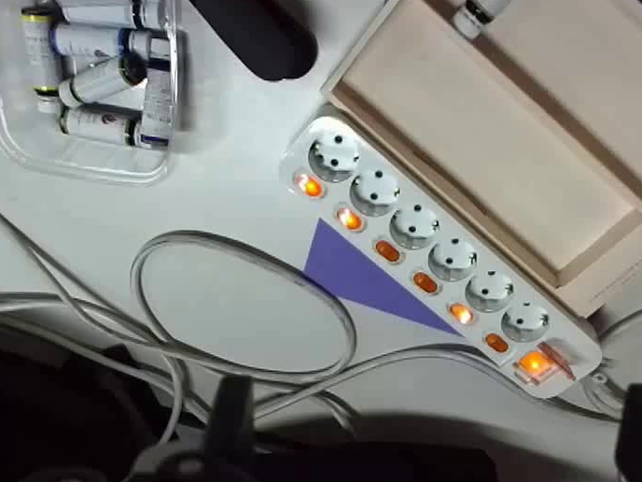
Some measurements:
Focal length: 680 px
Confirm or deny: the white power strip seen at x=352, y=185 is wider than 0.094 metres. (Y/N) N
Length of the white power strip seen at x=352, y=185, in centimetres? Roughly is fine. Roughly 31 centimetres at its longest.
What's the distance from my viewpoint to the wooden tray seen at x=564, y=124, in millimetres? That's 520 millimetres.
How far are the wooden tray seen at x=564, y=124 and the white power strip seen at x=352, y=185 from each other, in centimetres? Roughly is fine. approx 17 centimetres
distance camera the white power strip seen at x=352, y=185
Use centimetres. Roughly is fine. The depth is 54 centimetres.
